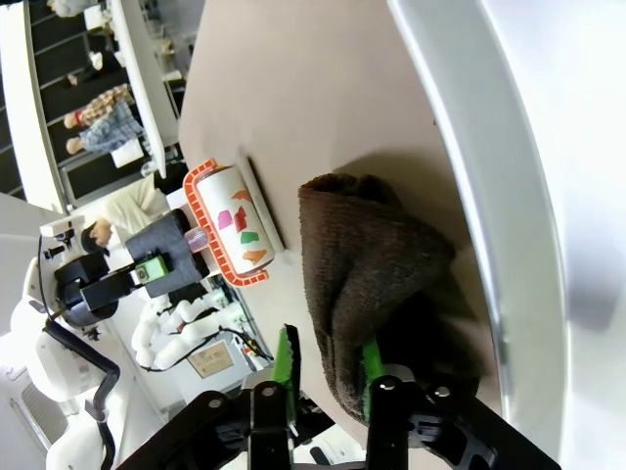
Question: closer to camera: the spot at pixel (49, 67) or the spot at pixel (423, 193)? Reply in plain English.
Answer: The spot at pixel (423, 193) is the nearer one.

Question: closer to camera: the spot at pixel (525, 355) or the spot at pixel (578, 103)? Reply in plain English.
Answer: The spot at pixel (578, 103) is the nearer one.

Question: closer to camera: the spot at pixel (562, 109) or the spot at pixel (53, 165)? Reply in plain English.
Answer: The spot at pixel (562, 109) is the nearer one.

